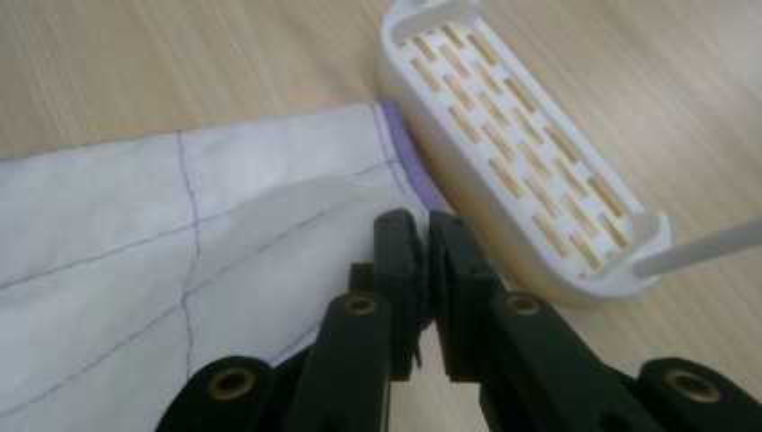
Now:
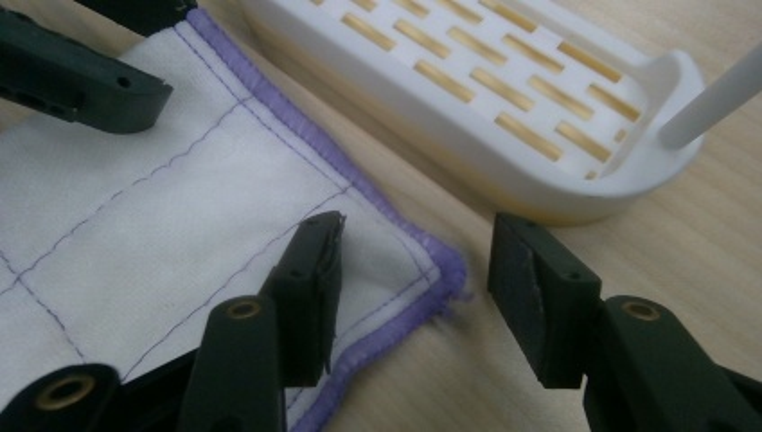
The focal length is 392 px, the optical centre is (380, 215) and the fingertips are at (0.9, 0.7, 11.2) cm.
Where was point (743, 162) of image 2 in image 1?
[683, 299]
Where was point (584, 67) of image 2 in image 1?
[601, 200]
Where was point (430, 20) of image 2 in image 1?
[508, 131]
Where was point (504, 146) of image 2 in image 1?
[534, 238]
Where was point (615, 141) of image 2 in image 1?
[605, 257]
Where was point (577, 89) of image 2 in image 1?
[592, 213]
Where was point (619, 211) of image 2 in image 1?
[594, 305]
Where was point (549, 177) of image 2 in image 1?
[557, 268]
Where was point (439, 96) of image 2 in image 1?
[500, 188]
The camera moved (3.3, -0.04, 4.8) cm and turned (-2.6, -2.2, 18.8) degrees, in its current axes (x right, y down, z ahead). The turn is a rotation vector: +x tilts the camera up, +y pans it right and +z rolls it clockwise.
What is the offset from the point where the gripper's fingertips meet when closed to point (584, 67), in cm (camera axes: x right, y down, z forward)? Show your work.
Same point in image 1: (601, 200)
Lens distortion: small
Without the rotation = (601, 200) rotated by (2.6, 2.2, -18.8) degrees = (602, 107)
Disparity in y = 107 - 67 = 40 px
Pixels from centre = 107 - 215 = -108 px
Depth = (focal length × move down - pixels from centre × move ahead) / disparity = (392 × (-0.04) - (-108) × 4.8) / 40 = (-15.68 - (-518.4)) / 40 = 502.72 / 40 = 12.6 cm
Right of the camera = (x - centre x) × depth / focal length = (584 - 380) × 12.6 / 392 = 6.6 cm
Down from the camera = (y - centre y) × depth / focal length = (67 - 215) × 12.6 / 392 = -4.8 cm
Offset = (right, down, depth) - fingertips = (6.6, -4.8, 12.6) - (0.9, 0.7, 11.2) = (5.7, -5.5, 1.4) cm
Between the fingers? no
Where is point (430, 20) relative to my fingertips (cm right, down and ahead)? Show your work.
Same point in image 1: (508, 131)
Lens distortion: small
Without the rotation = (508, 131) rotated by (2.6, 2.2, -18.8) degrees = (489, 71)
Disparity in x = 489 - 430 = 59 px
Pixels from centre = 489 - 380 = 109 px
Depth = (focal length × move right - pixels from centre × move ahead) / disparity = (392 × 3.3 - 109 × 4.8) / 59 = (1293.6 - 523.2) / 59 = 770.4 / 59 = 13.1 cm
Right of the camera = (x - centre x) × depth / focal length = (430 - 380) × 13.1 / 392 = 1.7 cm
Down from the camera = (y - centre y) × depth / focal length = (20 - 215) × 13.1 / 392 = -6.5 cm
Offset = (right, down, depth) - fingertips = (1.7, -6.5, 13.1) - (0.9, 0.7, 11.2) = (0.8, -7.2, 1.9) cm
Between the fingers? no
